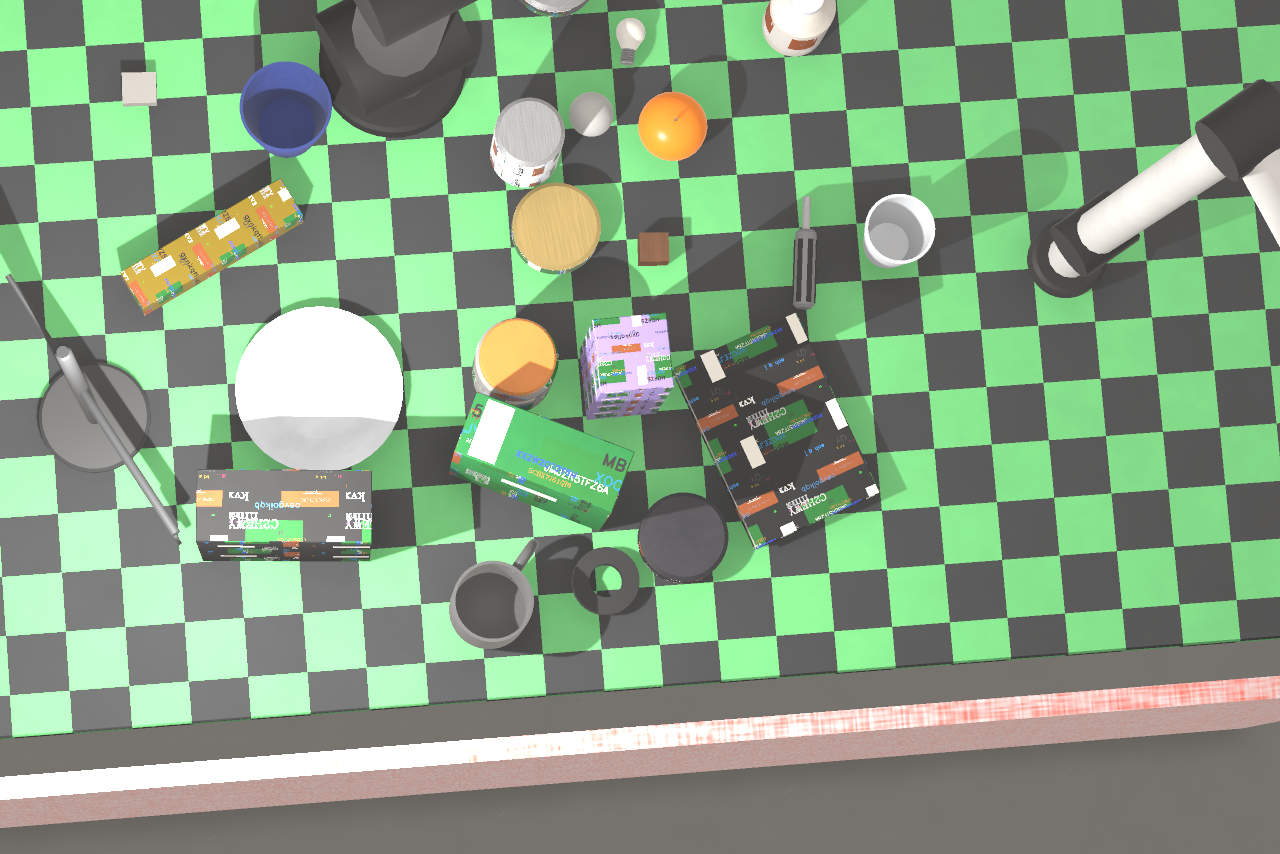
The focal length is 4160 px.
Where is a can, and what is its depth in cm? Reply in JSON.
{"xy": [682, 538], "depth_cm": 394.5}
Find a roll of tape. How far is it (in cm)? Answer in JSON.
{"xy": [615, 562], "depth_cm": 395.4}
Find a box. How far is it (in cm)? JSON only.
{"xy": [284, 515], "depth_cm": 374.3}
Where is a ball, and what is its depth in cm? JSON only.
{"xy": [591, 114], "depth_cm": 397.8}
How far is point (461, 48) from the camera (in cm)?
385.7
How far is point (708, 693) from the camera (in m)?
4.70
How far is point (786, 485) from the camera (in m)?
3.97
